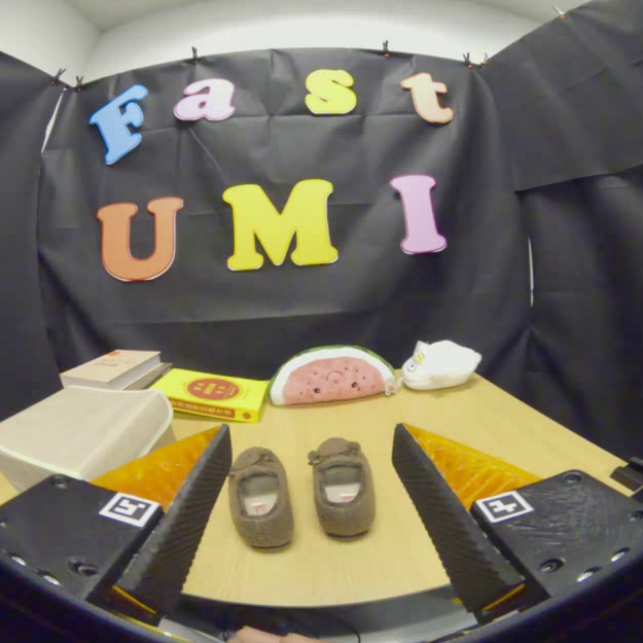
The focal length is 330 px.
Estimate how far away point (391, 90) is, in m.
1.098
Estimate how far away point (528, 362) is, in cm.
104.6
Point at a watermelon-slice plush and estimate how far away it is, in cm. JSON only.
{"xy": [332, 373], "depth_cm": 74.2}
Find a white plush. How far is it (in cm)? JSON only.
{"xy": [441, 363], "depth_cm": 72.5}
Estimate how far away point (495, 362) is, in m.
1.085
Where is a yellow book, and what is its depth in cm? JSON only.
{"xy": [204, 394], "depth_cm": 68.2}
